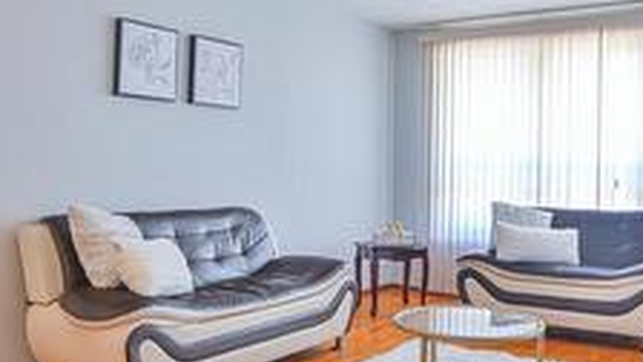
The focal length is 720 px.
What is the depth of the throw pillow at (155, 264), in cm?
333.6
